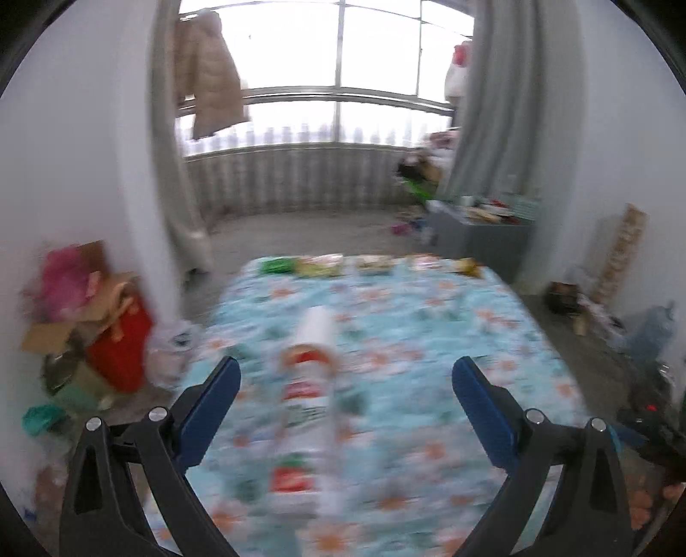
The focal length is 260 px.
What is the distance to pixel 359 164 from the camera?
7.098ft

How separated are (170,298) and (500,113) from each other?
6.574ft

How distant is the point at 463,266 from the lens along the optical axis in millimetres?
544

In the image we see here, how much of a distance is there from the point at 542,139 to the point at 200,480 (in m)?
1.979

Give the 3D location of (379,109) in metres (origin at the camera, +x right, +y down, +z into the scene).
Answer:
(0.312, -1.552, 1.880)

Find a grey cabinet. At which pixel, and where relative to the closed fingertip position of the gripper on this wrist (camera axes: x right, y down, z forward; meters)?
(480, 236), offset (0.664, -0.291, 1.002)

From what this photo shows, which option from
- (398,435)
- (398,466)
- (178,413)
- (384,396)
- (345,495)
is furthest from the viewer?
(384,396)

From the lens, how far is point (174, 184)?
1022mm

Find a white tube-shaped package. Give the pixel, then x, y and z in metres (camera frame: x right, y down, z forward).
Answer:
(311,399), at (-0.031, 0.106, 0.240)

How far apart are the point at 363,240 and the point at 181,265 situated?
121.6 centimetres

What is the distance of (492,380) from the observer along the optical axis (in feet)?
1.025

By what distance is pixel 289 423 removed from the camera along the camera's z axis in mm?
210

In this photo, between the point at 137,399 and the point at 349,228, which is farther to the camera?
the point at 349,228

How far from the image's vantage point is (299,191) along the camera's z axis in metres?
2.208

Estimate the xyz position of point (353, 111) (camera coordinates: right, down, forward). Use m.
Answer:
(0.088, -1.505, 1.863)

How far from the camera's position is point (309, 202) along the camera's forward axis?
7.501 ft

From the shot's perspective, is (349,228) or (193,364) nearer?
(193,364)

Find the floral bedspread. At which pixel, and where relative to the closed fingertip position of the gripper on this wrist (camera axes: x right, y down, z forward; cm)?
[429,334], offset (13.4, 3.5, 25.9)

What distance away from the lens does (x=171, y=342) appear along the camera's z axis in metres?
0.849

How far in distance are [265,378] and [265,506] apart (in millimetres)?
163
